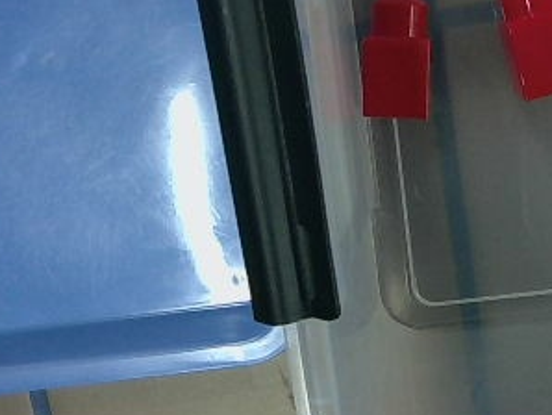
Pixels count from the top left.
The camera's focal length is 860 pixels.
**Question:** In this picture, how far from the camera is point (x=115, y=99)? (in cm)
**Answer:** The depth is 44.3 cm.

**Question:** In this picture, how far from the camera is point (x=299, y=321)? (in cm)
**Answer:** The depth is 27.6 cm.

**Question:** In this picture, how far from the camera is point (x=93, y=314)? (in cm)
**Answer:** The depth is 47.1 cm.

